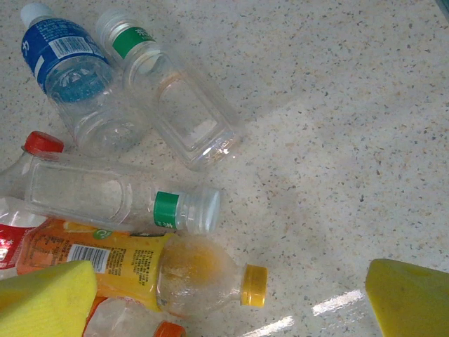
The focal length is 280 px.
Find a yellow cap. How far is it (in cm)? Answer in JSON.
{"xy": [256, 275], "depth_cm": 21.1}
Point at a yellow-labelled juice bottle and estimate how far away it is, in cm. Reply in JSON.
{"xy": [183, 276], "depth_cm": 20.3}
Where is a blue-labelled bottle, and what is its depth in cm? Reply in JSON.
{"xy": [71, 69], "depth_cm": 22.9}
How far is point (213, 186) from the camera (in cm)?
26.2
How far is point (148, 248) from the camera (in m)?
0.214
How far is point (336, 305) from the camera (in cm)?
23.5
